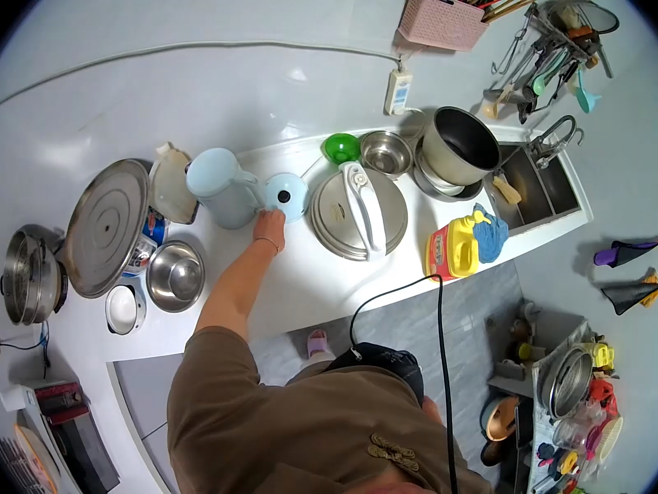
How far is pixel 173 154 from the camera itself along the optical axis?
53.7 cm

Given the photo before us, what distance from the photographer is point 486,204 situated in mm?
790

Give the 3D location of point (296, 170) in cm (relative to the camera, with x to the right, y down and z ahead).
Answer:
(-10.3, -24.0, 76.7)

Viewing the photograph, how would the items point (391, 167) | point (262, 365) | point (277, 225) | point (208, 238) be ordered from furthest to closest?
1. point (262, 365)
2. point (391, 167)
3. point (208, 238)
4. point (277, 225)

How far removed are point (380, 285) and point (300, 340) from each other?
0.85 metres

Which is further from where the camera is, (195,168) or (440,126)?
(440,126)

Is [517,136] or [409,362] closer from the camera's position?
[409,362]

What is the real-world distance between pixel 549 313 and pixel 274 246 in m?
1.90

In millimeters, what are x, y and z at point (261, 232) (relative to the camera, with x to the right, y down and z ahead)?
(-168, -37, 616)

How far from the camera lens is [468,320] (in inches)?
56.07

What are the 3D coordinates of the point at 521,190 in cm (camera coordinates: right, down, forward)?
(100.5, -30.8, 102.1)

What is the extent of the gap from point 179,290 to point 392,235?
65.0 cm

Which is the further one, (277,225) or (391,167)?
(391,167)

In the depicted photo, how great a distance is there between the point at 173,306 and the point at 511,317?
1958 mm

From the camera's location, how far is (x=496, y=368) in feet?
4.39

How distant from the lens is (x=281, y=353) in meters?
1.32

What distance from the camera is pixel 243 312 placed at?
1.339 ft

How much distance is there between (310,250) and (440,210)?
0.43 metres

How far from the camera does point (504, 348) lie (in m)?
1.38

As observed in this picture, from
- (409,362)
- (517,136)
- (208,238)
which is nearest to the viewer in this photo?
(409,362)

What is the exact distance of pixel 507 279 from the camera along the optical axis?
1.52 meters

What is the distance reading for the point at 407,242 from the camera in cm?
74.3

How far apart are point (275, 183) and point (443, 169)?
48.8 cm
